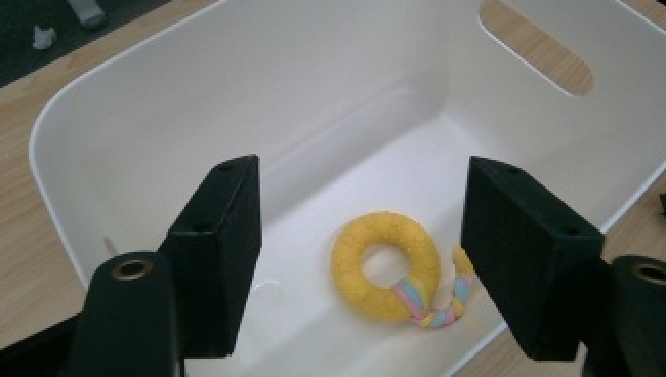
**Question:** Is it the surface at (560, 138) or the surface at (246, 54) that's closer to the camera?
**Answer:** surface at (246, 54)

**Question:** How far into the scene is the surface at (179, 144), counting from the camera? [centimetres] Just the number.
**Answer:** 25.4

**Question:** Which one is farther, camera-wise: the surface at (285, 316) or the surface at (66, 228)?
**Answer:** surface at (285, 316)

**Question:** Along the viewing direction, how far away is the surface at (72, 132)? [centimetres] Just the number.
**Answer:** 19.0

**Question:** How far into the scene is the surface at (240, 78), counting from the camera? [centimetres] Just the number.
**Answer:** 25.0

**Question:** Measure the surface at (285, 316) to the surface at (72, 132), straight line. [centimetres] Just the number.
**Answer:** 16.8

